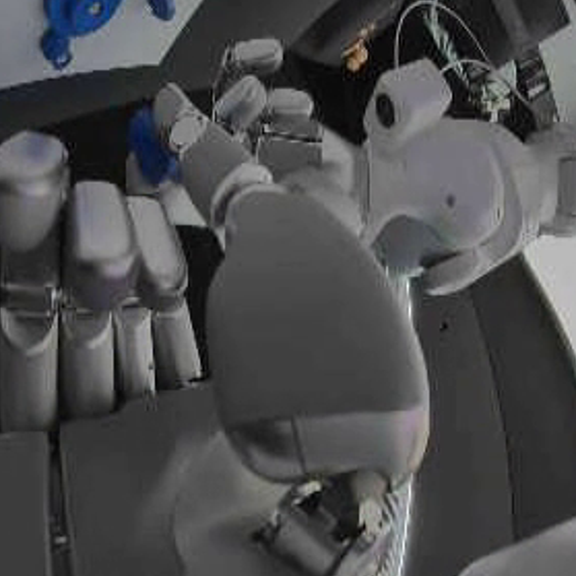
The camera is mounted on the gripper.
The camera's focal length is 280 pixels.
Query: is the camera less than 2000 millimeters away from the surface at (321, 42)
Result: yes
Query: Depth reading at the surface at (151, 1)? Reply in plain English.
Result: Depth: 153 millimeters.
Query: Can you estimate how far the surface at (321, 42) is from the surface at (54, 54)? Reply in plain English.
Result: Close to 1347 millimeters.
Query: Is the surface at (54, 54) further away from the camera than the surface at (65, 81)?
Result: no
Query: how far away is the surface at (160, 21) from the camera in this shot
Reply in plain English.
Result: About 192 millimeters from the camera.
